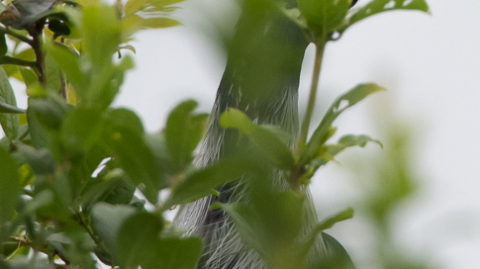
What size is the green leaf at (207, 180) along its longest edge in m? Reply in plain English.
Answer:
Measured end to end, the green leaf at (207, 180) is approximately 0.041 m.
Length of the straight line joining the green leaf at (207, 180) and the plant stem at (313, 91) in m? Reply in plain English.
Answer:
The distance of the green leaf at (207, 180) from the plant stem at (313, 91) is about 0.064 m.
